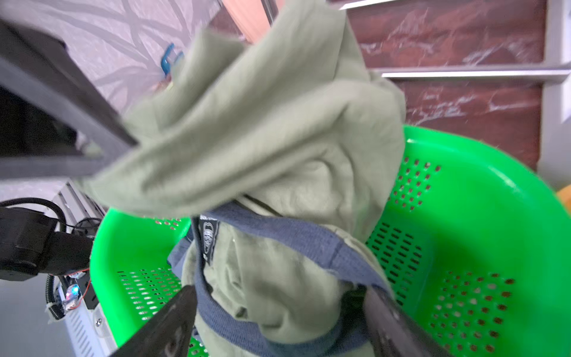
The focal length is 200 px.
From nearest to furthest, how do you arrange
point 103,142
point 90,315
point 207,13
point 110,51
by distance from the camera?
point 103,142, point 90,315, point 110,51, point 207,13

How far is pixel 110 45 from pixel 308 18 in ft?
2.309

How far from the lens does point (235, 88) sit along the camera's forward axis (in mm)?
96

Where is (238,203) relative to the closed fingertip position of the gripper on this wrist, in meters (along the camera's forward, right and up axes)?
(0.022, -0.024, 0.038)

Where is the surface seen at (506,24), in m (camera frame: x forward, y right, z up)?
(0.267, 0.304, 0.193)

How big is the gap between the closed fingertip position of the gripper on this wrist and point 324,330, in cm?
3.1

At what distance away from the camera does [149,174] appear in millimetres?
94

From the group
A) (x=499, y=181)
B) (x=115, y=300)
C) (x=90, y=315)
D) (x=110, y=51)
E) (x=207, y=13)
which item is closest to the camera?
(x=499, y=181)

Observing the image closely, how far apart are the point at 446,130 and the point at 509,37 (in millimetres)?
152

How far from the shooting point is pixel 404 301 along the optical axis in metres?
0.186

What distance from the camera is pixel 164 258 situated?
0.282 metres

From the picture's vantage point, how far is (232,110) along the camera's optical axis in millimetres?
99

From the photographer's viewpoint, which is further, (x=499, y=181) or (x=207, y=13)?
(x=207, y=13)

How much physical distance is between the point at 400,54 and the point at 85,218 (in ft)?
2.188

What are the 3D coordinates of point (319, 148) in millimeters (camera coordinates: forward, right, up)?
(111, 22, 16)

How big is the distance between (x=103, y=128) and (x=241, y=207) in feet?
0.240

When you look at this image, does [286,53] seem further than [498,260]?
No

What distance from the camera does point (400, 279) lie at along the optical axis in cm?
19.4

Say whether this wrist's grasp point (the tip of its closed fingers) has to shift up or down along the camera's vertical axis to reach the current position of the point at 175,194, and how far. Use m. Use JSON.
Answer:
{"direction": "up", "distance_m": 0.044}

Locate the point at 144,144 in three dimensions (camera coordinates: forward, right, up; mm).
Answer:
(95, -64, 16)

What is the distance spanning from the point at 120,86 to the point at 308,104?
716 millimetres

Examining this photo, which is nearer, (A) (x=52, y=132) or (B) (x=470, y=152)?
(A) (x=52, y=132)

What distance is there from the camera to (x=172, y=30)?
642 millimetres

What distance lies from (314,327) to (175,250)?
0.241 meters

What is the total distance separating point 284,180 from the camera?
11.5cm

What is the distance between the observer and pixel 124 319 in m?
0.179

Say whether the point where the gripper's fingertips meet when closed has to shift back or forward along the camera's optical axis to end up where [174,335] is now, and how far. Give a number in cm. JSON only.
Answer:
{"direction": "back", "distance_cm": 2.0}
